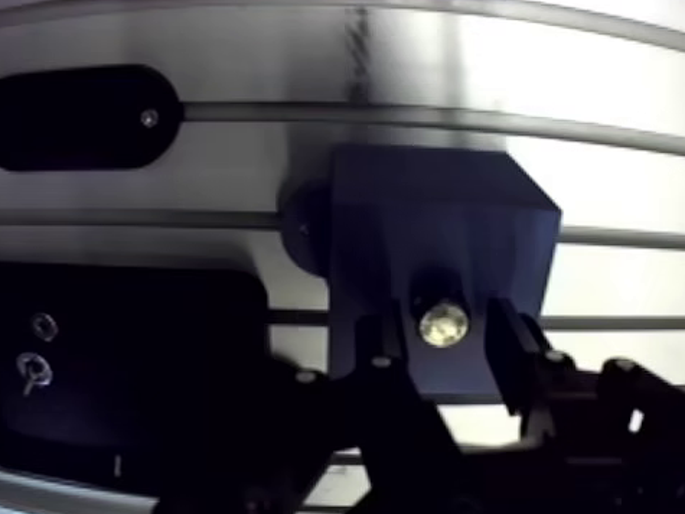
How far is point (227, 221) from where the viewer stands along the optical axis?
251mm

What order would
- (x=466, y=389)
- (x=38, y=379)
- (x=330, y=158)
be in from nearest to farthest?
(x=466, y=389) < (x=330, y=158) < (x=38, y=379)

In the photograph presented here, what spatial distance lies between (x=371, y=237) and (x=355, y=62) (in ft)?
0.277

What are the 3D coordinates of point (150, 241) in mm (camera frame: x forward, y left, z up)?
(251, 91, 7)

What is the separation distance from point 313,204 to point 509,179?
0.082 meters

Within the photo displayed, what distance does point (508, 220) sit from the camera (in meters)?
0.169

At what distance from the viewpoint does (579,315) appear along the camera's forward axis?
267 millimetres

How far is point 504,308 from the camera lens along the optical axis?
16.6cm

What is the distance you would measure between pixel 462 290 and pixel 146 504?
0.289 m

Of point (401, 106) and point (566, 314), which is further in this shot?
point (566, 314)

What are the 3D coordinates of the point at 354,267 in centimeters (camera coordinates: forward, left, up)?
(17.5, -0.4, -0.3)

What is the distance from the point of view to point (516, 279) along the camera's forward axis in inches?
6.97

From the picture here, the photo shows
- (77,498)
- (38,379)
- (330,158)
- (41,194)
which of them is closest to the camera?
(330,158)

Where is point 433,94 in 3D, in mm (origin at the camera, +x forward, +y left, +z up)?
(219, -37, 67)

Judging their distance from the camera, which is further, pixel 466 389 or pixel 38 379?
pixel 38 379

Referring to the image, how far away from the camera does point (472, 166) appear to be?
203 millimetres

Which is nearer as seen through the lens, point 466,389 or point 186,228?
point 466,389

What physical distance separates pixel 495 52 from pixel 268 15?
3.66 inches

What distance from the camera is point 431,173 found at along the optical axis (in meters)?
0.194

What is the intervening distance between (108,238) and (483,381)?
18.2 cm

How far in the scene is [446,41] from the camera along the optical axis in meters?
0.210

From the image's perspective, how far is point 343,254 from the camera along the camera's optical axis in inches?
6.80
